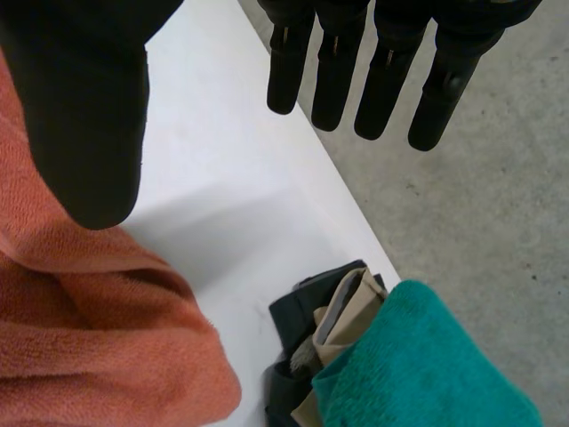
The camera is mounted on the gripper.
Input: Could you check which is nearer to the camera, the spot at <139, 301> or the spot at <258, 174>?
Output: The spot at <139, 301>
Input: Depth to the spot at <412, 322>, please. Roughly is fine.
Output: Approximately 29cm
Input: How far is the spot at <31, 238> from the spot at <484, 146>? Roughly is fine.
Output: Approximately 61cm
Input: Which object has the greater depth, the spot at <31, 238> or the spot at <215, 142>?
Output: The spot at <215, 142>
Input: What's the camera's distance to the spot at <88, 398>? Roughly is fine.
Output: Approximately 18cm
